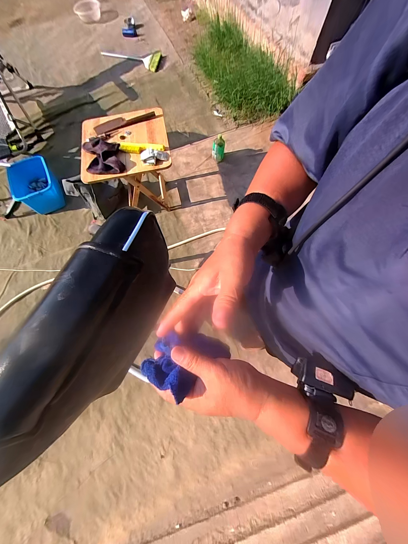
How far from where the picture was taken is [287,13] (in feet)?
4.55

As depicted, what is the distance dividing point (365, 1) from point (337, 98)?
6.380ft

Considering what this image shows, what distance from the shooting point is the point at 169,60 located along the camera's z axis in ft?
6.53

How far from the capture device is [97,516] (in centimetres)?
94.8

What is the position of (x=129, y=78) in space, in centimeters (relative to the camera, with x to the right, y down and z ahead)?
(-73.8, -191.6, 195.3)

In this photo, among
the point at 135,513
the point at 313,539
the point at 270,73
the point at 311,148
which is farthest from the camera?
the point at 270,73

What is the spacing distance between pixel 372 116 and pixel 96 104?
8.407 ft

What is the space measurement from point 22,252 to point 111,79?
188.6cm

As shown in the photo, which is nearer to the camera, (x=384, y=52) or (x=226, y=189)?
(x=384, y=52)

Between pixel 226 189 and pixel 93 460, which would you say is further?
pixel 226 189

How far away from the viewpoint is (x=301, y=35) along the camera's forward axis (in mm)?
1355

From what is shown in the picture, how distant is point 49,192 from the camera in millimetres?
1404

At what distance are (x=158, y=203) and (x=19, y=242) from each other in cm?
104.8

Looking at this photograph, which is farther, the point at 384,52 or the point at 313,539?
the point at 313,539

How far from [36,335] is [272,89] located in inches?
82.00

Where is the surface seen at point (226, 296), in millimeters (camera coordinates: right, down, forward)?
(24, 25, 206)

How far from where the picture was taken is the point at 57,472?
98.9 centimetres

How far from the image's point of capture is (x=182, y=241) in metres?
1.40

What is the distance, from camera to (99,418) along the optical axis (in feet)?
3.57

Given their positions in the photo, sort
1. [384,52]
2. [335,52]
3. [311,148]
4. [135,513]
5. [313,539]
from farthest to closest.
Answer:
[135,513] → [313,539] → [311,148] → [335,52] → [384,52]

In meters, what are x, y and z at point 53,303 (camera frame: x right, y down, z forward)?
(-0.205, 0.043, 0.269)

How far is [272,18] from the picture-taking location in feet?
4.78

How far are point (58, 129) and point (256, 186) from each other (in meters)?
2.45
